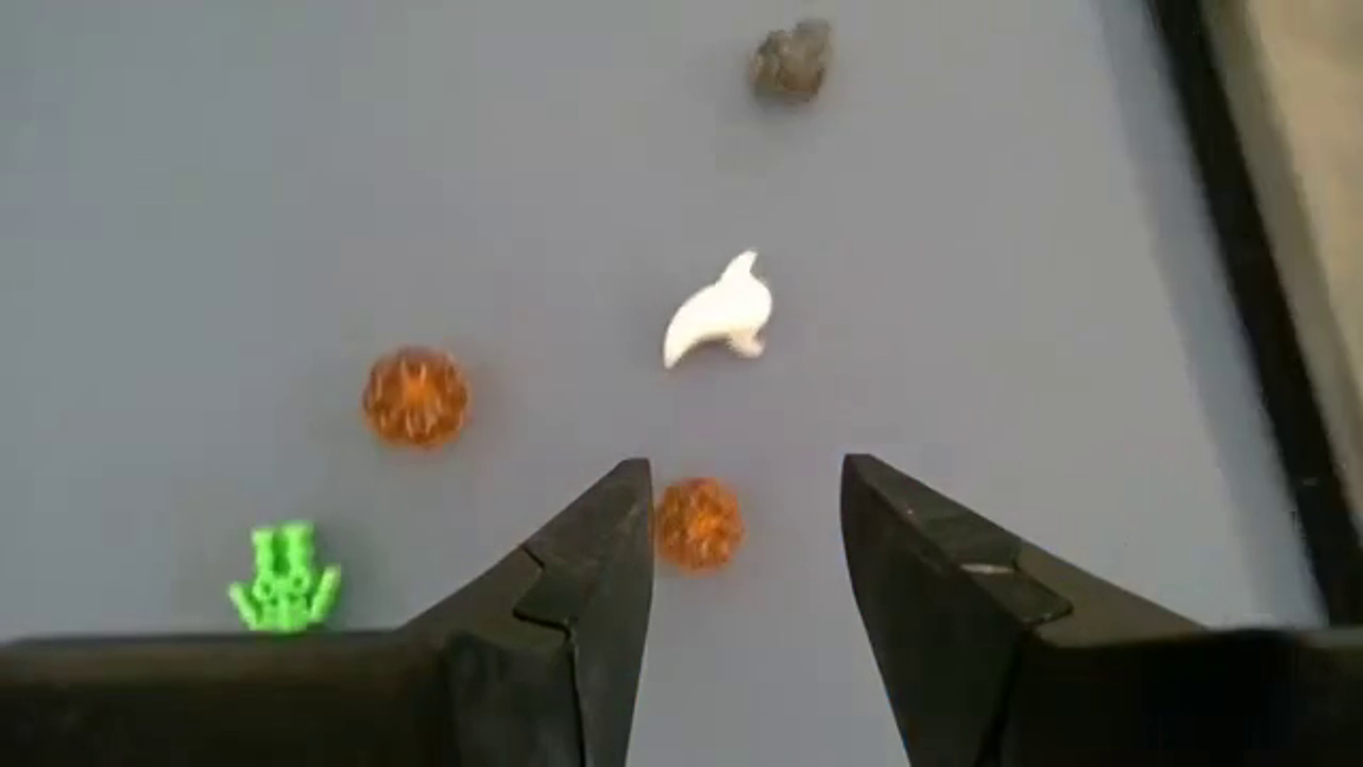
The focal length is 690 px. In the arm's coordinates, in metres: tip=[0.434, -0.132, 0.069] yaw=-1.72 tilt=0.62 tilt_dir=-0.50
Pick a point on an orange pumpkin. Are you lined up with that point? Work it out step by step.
Orange pumpkin: pixel (697, 523)
Where the gripper would land if lowered vertically: (648, 516)
Gap right in the image ~ 0.010 m
Gap up in the image ~ -0.001 m
Image right, in the arm's axes = (cos(yaw), sin(yaw)) = (cos(-1.72), sin(-1.72)) = (-0.149, -0.989)
Image up, in the arm's axes = (-sin(yaw), cos(yaw)) = (0.989, -0.149)
Move = gap right * image right + gap up * image up = 0.010 * (-0.149, -0.989) + (-0.001) * (0.989, -0.149) = (-0.002, -0.010) m
Goal = tip + move = (0.434, -0.132) + (-0.002, -0.010) = (0.432, -0.142) m
Length of the move = sqrt((-0.002)**2 + (-0.010)**2) = 0.010 m
Lined up (within 0.02 m)? 0.010 < 0.02, so yes
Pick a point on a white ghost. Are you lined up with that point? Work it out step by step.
White ghost: pixel (718, 318)
Where the gripper would land if lowered vertically: (648, 516)
Gap right in the image ~ 0.016 m
Gap up in the image ~ 0.050 m
Image right, in the arm's axes = (cos(yaw), sin(yaw)) = (cos(-1.72), sin(-1.72)) = (-0.149, -0.989)
Image up, in the arm's axes = (-sin(yaw), cos(yaw)) = (0.989, -0.149)
Move = gap right * image right + gap up * image up = 0.016 * (-0.149, -0.989) + 0.050 * (0.989, -0.149) = (0.047, -0.023) m
Goal = tip + move = (0.434, -0.132) + (0.047, -0.023) = (0.481, -0.155) m
Length of the move = sqrt(0.047**2 + (-0.023)**2) = 0.052 m
Lined up (within 0.02 m)? 0.052 >= 0.02, so no
